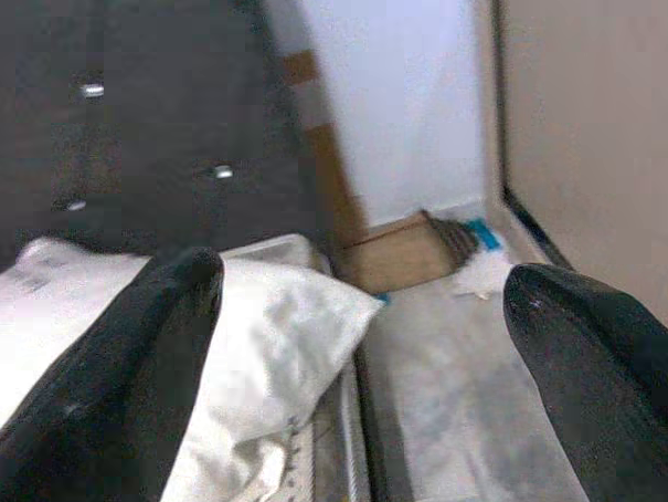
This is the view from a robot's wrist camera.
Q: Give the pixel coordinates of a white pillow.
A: column 267, row 334
